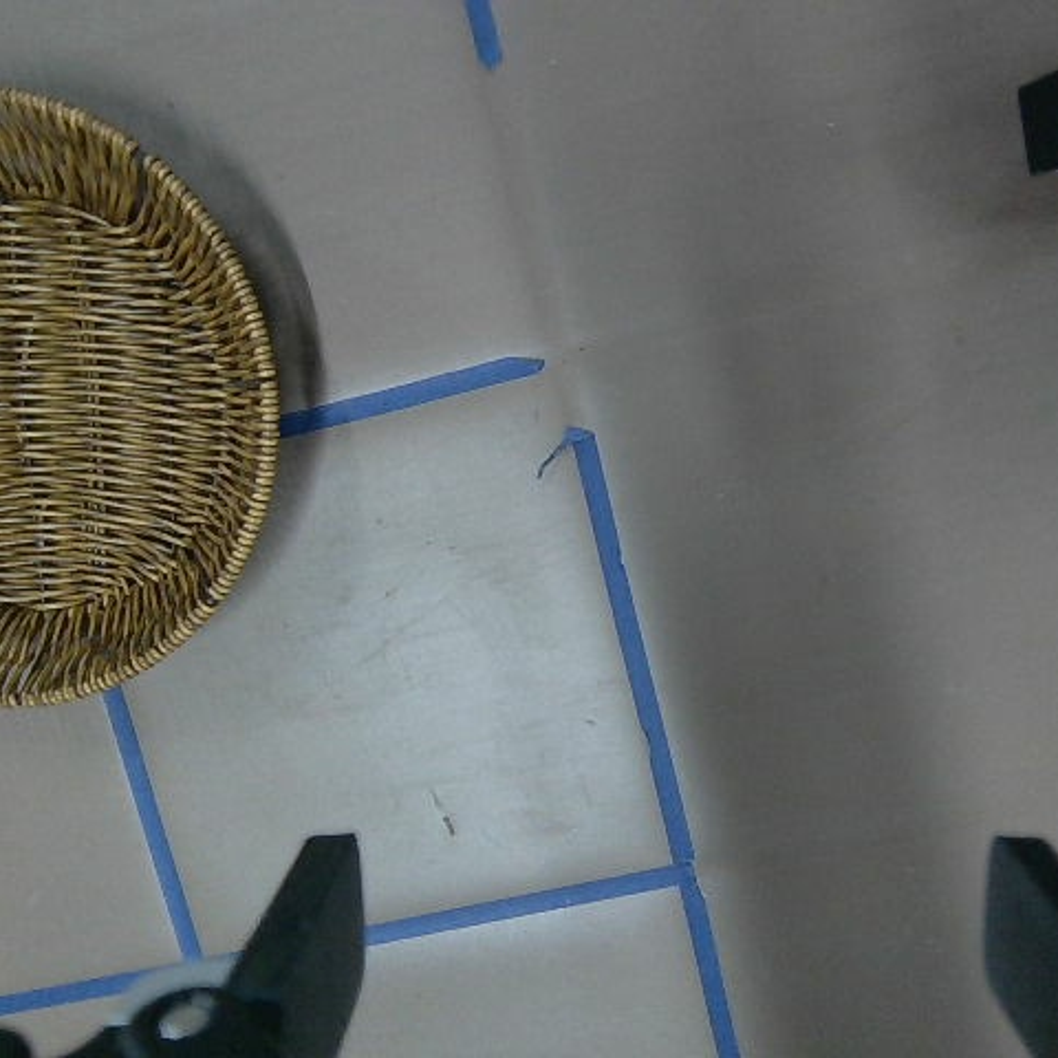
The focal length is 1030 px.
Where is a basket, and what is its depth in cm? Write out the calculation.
Pixel: (49, 285)
Edge pixels: (67, 106), (67, 699)
Span in the image = 699 - 106 = 593 px
Actual span ≈ 23.1 cm
Distance from the camera = focal length · actual span / span in the image = 1030 · 23.1 / 593 = 40.1 cm
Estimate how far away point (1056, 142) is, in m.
0.293
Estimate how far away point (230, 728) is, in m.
0.462
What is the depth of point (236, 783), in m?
0.466
